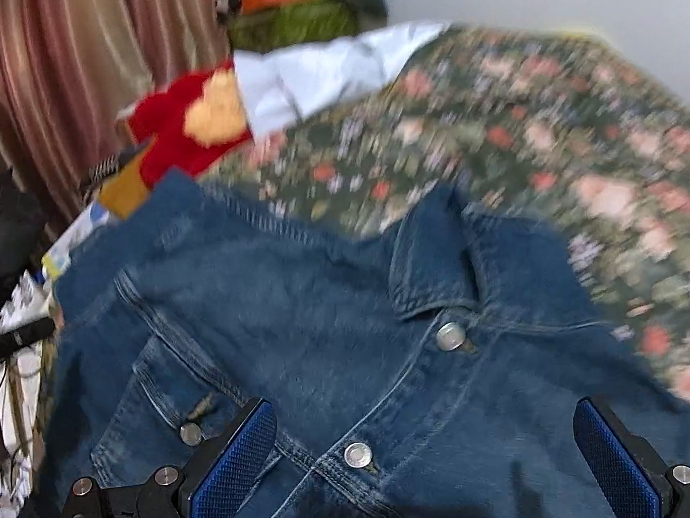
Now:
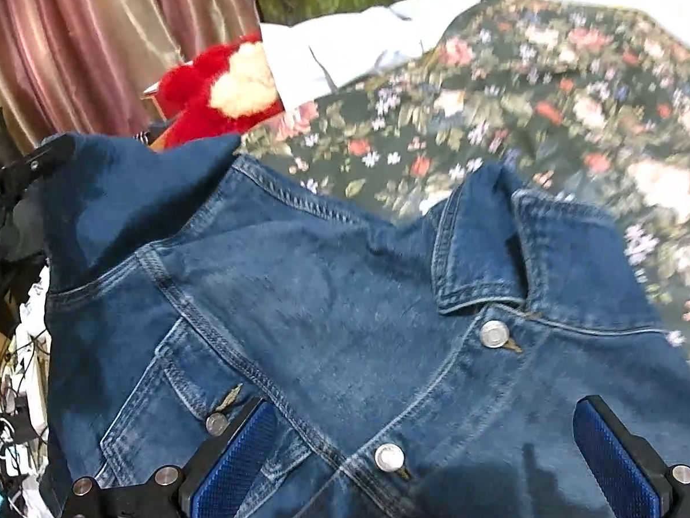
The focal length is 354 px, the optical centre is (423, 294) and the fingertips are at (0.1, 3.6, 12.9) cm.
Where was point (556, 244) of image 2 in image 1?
[504, 254]
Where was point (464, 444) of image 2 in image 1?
[427, 438]
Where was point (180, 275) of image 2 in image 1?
[151, 294]
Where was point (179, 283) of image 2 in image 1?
[151, 302]
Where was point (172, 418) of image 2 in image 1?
[150, 429]
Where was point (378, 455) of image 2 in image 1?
[346, 453]
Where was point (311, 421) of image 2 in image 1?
[280, 426]
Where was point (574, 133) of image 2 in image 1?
[522, 157]
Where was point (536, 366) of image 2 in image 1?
[490, 362]
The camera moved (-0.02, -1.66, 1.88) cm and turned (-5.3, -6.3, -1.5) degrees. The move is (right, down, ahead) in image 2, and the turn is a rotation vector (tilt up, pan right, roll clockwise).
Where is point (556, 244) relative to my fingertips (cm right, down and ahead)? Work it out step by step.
Match in image 1: (504, 254)
Lens distortion: too large to triangulate
Estimated depth: about 20.4 cm
Right of the camera: about 8.1 cm
Down from the camera: about -3.0 cm
From the fingertips = (right, down, depth) - fingertips = (8.1, -3.0, 20.4) - (0.1, 3.6, 12.9) = (8.0, -6.6, 7.5) cm
Between the fingers? no
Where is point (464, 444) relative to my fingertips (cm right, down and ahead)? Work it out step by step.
Match in image 1: (427, 438)
Lens distortion: small
With the camera's turn undone = (427, 438) rotated by (5.3, 6.3, 1.5) degrees = (462, 402)
Parallax in y = 402 - 444 = -42 px
Pixels from centre = 402 - 294 = 108 px
Depth = (focal length * move down - pixels from centre * move ahead) / parallax = (354 * (-1.66) - 108 * 1.88) / (-42) = (-587.64 - 203.04) / (-42) = -790.68 / (-42) = 18.8 cm
Right of the camera: about 2.3 cm
Down from the camera: about 8.5 cm
From the fingertips = (right, down, depth) - fingertips = (2.3, 8.5, 18.8) - (0.1, 3.6, 12.9) = (2.2, 4.9, 5.9) cm
Between the fingers? no
